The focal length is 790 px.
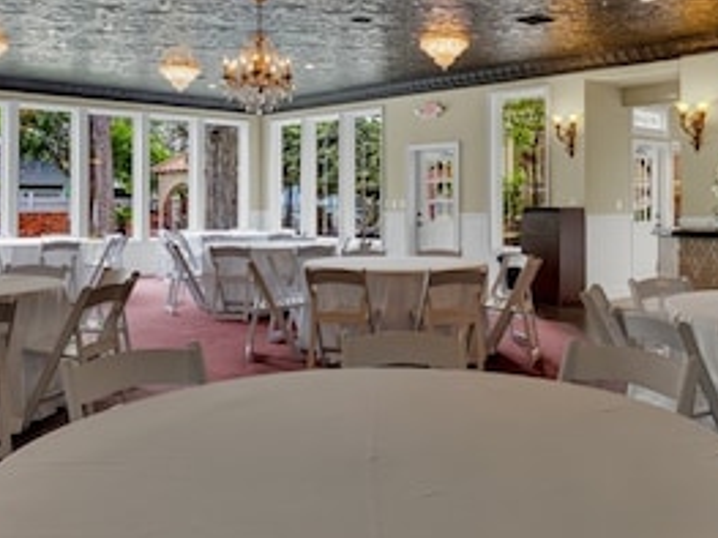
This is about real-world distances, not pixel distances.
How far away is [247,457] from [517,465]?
0.53 metres

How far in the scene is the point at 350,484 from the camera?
1457 millimetres

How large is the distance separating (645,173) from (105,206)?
8.19 m

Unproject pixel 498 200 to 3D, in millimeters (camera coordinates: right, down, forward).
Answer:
(1903, -949, 10512)

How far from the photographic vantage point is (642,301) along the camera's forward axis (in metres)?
4.55

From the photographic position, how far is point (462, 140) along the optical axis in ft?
35.3

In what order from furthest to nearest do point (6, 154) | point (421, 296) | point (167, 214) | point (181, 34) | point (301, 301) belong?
1. point (167, 214)
2. point (6, 154)
3. point (181, 34)
4. point (301, 301)
5. point (421, 296)

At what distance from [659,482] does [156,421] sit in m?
1.09

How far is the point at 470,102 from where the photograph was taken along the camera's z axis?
1057 cm

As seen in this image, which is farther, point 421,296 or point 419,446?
point 421,296

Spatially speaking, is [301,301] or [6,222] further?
[6,222]

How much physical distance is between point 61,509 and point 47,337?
3.52 meters

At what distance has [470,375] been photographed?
90.8 inches

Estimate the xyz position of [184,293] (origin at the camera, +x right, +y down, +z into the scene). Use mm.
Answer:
(-2259, 275, 10615)

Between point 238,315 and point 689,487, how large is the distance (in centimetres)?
763

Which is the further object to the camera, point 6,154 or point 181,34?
point 6,154

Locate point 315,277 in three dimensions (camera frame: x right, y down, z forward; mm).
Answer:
(-278, 35, 5357)

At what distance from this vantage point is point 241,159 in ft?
46.1

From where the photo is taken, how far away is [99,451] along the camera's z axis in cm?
166

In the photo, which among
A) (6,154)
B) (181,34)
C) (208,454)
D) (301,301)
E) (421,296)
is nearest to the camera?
(208,454)

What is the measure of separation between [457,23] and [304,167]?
6380mm

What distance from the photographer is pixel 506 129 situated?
10.4 meters

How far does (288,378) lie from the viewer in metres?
2.31
